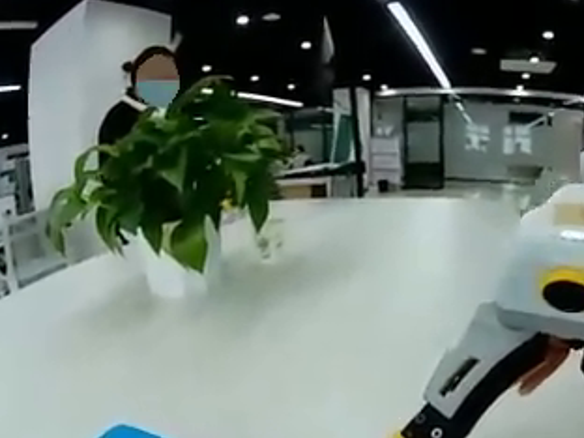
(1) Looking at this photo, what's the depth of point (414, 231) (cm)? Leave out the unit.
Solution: 97.2
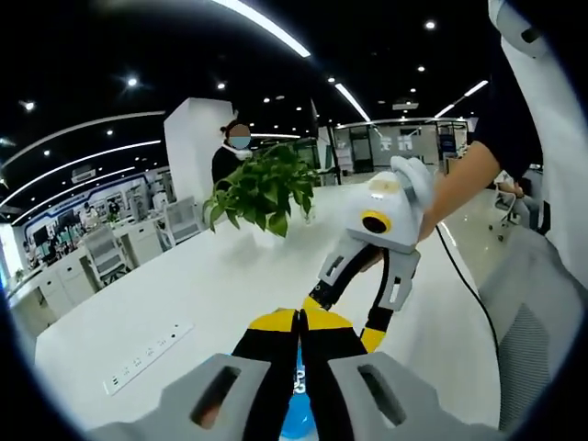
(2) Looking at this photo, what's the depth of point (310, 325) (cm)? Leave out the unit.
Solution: 8.3
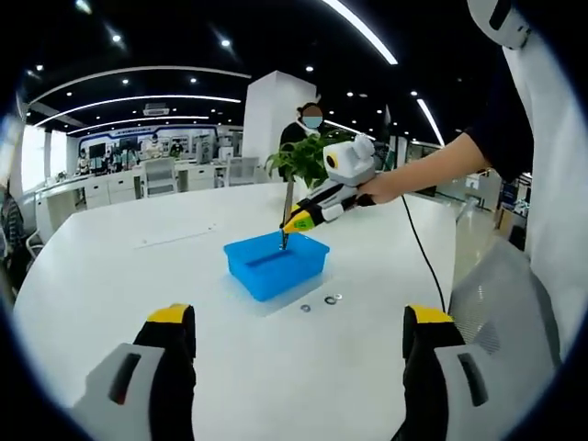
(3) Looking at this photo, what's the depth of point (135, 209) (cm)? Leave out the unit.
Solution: 61.7
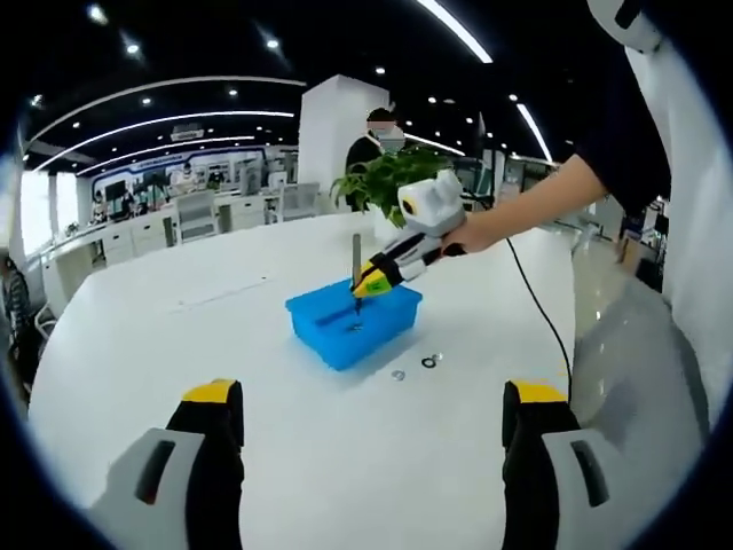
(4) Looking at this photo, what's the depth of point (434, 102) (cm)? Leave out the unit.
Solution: 354.5
